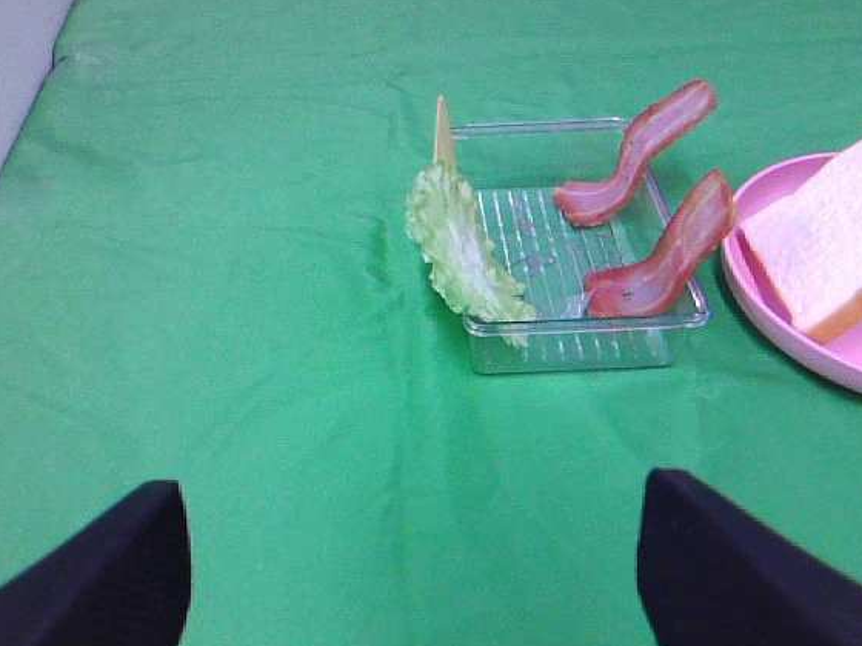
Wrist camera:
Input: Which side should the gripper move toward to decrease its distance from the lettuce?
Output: right
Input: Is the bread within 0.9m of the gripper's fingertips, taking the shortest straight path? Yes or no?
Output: yes
